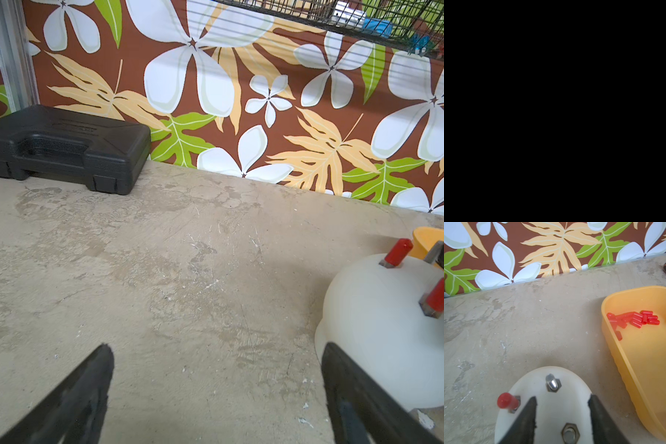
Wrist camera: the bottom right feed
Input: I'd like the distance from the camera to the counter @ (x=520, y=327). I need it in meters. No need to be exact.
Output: around 0.31 meters
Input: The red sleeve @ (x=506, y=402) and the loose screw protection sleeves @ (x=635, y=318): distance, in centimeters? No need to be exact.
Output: around 29 centimeters
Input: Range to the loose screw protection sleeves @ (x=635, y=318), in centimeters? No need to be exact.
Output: around 28 centimeters
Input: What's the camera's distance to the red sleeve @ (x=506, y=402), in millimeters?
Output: around 99 millimeters
